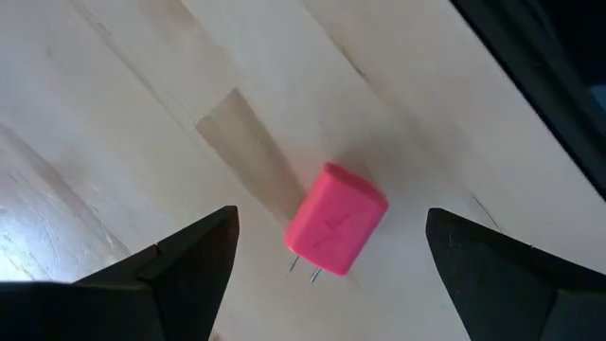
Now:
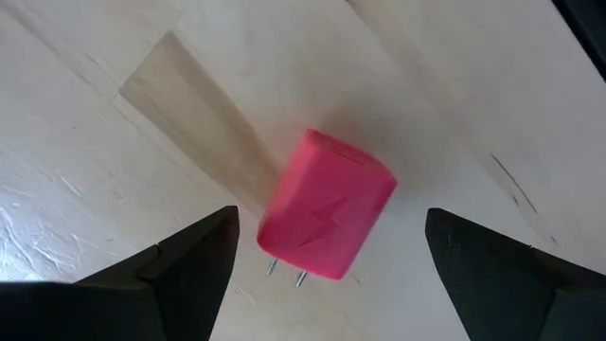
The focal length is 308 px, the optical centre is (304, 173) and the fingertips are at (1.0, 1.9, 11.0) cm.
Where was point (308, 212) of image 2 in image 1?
[322, 222]
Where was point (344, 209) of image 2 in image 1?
[348, 222]
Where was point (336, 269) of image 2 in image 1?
[341, 266]
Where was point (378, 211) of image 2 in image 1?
[374, 226]
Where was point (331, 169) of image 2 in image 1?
[341, 192]
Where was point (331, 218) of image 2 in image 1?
[338, 228]
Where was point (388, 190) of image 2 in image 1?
[382, 211]
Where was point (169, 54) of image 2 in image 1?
[234, 105]
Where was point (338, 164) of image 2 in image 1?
[345, 189]
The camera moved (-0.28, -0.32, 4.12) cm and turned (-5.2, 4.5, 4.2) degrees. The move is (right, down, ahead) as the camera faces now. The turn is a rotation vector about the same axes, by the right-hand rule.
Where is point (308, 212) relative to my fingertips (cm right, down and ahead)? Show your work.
Match in image 1: (322, 222)
Lens distortion: small
Corrected for the turn = (322, 222) rotated by (5.2, -4.5, -4.2) degrees = (300, 193)
Shift in y = 193 - 212 = -19 px
Pixels from centre = 193 - 173 = 20 px
Depth = (focal length × move down - pixels from centre × move ahead) / shift = (308 × (-0.32) - 20 × 4.12) / (-19) = (-98.56 - 82.4) / (-19) = -180.96 / (-19) = 9.5 cm
Right of the camera = (x - centre x) × depth / focal length = (308 - 304) × 9.5 / 308 = 0.1 cm
Down from the camera = (y - centre y) × depth / focal length = (212 - 173) × 9.5 / 308 = 1.2 cm
From the fingertips = (right, down, depth) - fingertips = (0.1, 1.2, 9.5) - (1.0, 1.9, 11.0) = (-0.9, -0.7, -1.5) cm
Between the fingers? maybe
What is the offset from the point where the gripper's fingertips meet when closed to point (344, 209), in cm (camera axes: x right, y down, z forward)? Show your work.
Match in image 1: (348, 222)
Lens distortion: small
Corrected for the turn = (348, 222) rotated by (5.2, -4.5, -4.2) degrees = (326, 191)
Shift in x = 326 - 344 = -18 px
Pixels from centre = 326 - 304 = 22 px
Depth = (focal length × move right - pixels from centre × move ahead) / shift = (308 × (-0.28) - 22 × 4.12) / (-18) = (-86.24 - 90.64) / (-18) = -176.88 / (-18) = 9.8 cm
Right of the camera = (x - centre x) × depth / focal length = (344 - 304) × 9.8 / 308 = 1.3 cm
Down from the camera = (y - centre y) × depth / focal length = (209 - 173) × 9.8 / 308 = 1.1 cm
From the fingertips = (right, down, depth) - fingertips = (1.3, 1.1, 9.8) - (1.0, 1.9, 11.0) = (0.3, -0.8, -1.2) cm
Between the fingers? maybe
